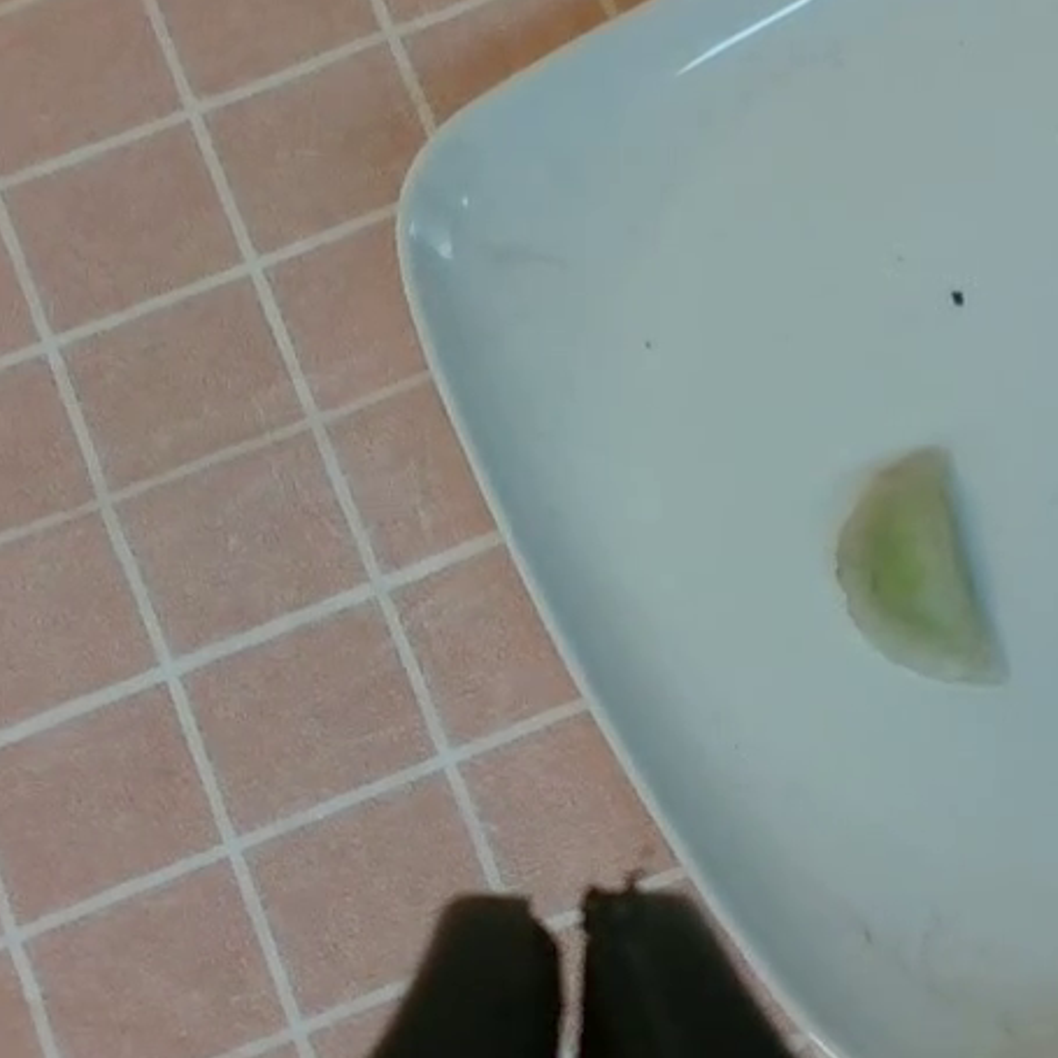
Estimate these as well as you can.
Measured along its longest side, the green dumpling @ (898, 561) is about 4 cm.
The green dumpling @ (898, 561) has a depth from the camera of 43 cm.
